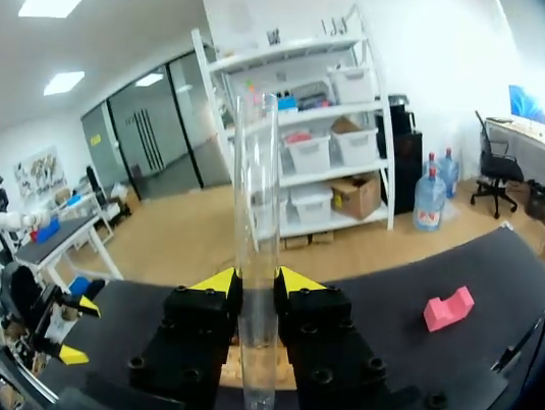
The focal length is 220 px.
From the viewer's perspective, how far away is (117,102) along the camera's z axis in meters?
3.00

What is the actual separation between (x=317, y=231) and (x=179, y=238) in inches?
61.64

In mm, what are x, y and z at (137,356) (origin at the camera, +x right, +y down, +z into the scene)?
(-259, 305, 281)

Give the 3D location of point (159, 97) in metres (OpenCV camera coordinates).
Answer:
(-1.901, -1.792, 2.937)

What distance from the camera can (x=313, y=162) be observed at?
1407mm

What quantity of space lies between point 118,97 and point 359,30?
4.10 m

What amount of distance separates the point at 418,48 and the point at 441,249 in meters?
1.74

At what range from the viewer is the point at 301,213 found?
1600mm

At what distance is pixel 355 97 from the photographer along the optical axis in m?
1.16

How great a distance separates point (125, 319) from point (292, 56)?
1.87 meters

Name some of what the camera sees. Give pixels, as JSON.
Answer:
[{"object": "small pink block", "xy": [448, 307]}, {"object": "clear glass test tube", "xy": [256, 210]}]

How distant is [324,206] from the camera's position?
5.065 ft

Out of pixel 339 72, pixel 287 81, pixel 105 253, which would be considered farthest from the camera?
pixel 287 81

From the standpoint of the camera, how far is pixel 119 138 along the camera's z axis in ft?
10.93

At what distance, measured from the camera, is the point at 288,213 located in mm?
1764

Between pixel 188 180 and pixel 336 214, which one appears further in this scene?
pixel 188 180

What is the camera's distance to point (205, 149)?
10.883 feet
